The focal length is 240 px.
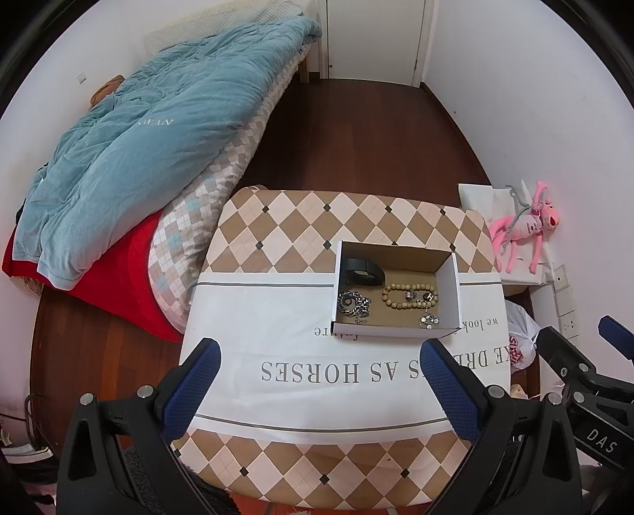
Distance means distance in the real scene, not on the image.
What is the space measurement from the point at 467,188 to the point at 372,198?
0.616 m

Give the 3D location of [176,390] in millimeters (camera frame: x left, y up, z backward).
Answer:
(51, -44, -69)

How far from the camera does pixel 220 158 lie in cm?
53.2

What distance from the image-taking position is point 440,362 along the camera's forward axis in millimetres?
89

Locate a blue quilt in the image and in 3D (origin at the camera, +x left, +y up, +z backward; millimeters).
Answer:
(159,131), at (331, 286, -365)

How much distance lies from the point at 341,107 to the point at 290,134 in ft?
1.630

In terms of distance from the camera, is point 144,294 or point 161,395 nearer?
point 161,395

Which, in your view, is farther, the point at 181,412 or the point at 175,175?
the point at 175,175

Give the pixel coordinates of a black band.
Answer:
[363,273]

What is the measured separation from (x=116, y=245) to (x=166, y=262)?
0.127 m

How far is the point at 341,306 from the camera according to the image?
36.8cm

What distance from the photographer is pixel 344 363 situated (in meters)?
0.335

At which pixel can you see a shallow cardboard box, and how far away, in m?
(452, 289), 0.319 m

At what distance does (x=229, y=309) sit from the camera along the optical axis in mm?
376

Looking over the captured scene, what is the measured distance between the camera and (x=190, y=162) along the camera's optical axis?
0.425m

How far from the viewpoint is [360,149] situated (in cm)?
120.7

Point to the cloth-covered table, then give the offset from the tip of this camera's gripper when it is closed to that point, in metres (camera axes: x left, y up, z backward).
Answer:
(277,317), offset (0.062, -0.041, -0.239)

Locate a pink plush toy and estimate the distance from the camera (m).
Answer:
[523, 230], 0.643 m

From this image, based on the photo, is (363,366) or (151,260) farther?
(151,260)

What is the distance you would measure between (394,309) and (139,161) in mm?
541

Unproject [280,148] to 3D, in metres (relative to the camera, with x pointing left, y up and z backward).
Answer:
(0.207, 0.667, -1.224)

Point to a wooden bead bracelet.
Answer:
(410, 295)

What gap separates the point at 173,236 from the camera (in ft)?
1.349
